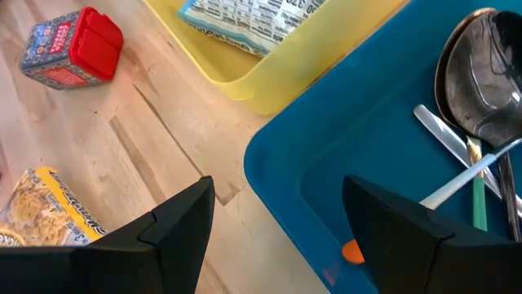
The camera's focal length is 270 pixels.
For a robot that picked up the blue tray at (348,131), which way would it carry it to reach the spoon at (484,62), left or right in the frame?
right
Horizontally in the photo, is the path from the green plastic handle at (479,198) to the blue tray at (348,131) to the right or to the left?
left
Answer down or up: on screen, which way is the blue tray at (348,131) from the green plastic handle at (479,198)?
up
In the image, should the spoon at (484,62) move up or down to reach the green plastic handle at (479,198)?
down
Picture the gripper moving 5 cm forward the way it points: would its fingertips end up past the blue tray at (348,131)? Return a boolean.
false
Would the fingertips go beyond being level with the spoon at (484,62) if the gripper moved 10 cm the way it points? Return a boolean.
true
